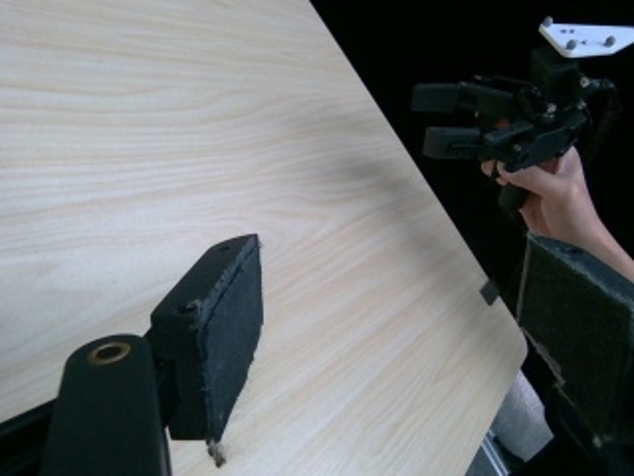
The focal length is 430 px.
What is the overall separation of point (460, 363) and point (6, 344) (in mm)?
344

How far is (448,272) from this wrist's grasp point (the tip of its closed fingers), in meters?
0.376

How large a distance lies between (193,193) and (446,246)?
11.89 inches

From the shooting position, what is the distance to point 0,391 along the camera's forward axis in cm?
19.1

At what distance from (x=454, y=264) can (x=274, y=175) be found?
24.0cm

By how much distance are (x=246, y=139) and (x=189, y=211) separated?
0.101m

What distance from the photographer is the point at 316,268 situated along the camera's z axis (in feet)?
1.119

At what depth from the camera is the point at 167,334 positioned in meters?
0.069

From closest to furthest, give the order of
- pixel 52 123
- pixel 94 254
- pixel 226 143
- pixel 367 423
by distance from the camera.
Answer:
pixel 94 254 → pixel 52 123 → pixel 367 423 → pixel 226 143

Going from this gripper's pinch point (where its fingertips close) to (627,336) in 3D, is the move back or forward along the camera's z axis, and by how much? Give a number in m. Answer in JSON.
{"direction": "back", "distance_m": 0.049}

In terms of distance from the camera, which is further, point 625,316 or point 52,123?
point 52,123

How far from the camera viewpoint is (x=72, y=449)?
0.050 meters

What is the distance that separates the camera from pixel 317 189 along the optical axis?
1.289 feet

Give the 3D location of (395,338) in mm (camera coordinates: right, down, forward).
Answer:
(66, 84, 358)

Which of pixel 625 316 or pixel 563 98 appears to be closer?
pixel 625 316

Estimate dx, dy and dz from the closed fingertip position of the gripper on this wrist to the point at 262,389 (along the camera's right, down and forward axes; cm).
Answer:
(-5.2, 8.4, 15.1)

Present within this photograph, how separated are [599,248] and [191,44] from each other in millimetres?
400

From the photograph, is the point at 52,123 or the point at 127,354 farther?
the point at 52,123

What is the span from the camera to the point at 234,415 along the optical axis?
0.244 meters

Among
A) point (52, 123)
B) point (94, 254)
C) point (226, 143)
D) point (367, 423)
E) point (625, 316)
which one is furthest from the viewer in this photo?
point (226, 143)

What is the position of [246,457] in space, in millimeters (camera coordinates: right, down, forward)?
(-38, 119, 238)

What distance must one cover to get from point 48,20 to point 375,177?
303 millimetres

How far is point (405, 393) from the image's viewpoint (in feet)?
1.095

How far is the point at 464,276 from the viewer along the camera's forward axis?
481 millimetres

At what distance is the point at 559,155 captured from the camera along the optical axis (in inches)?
13.06

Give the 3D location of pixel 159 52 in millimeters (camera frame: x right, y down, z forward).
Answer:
(-124, -148, 353)

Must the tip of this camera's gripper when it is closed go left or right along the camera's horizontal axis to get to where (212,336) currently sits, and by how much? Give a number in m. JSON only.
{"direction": "left", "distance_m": 0.037}
